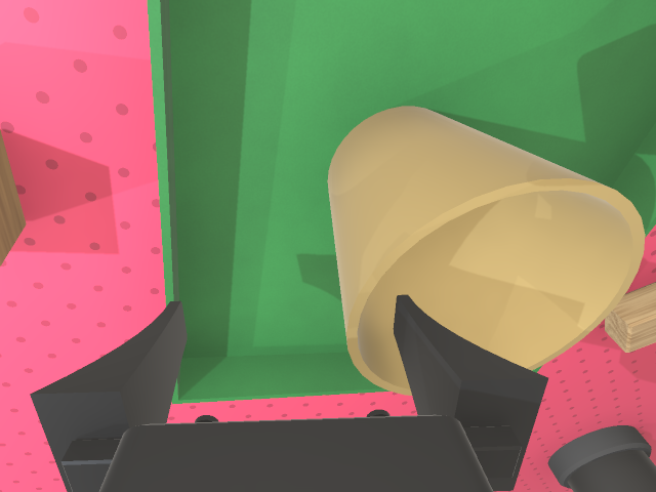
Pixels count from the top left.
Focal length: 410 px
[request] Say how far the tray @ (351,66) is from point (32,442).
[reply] From the tray @ (351,66) to point (32,442) it is 11.4 inches.
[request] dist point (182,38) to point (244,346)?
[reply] Point (182,38) and point (244,346) are 6.3 inches apart.
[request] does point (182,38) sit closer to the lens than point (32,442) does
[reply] Yes.
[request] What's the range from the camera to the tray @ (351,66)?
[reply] From the lens, the tray @ (351,66) is about 5.9 inches away.
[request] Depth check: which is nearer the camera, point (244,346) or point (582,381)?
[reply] Of point (244,346) and point (582,381), the lower depth value goes to point (244,346).
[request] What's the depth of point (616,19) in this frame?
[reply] Relative to the camera, point (616,19) sits at a depth of 6.4 inches.
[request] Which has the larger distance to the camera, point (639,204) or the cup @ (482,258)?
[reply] In this photo, of point (639,204) and the cup @ (482,258), the more distant one is point (639,204).
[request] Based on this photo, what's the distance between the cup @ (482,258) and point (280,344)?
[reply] Measured in 3D, the distance from the cup @ (482,258) to point (280,344) is 4.8 inches.
